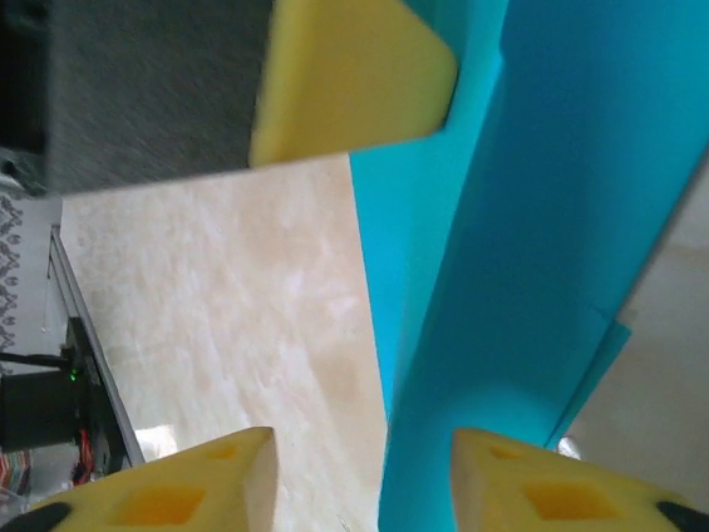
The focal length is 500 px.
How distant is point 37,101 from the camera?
0.276 ft

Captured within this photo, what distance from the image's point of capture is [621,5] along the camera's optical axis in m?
0.084

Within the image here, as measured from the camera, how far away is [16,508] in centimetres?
75.4

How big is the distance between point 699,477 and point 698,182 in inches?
1.93

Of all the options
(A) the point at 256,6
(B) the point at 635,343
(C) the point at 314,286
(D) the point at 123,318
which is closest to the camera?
(A) the point at 256,6

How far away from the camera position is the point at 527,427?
10.2 cm

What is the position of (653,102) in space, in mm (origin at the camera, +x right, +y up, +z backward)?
(51, 28, -83)

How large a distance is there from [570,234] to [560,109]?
0.023m

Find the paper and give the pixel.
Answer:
[561,148]

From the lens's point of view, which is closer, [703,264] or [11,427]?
[703,264]

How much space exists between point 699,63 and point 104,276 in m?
0.427

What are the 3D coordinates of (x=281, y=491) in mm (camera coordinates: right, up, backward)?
(-27, -84, -184)

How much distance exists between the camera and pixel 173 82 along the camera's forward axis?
0.071 m

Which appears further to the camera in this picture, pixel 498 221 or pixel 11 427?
pixel 11 427

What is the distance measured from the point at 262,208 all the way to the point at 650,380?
5.92 inches

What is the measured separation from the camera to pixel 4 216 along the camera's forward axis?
0.614m

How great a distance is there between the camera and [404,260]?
132mm

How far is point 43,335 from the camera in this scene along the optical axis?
2.251 feet
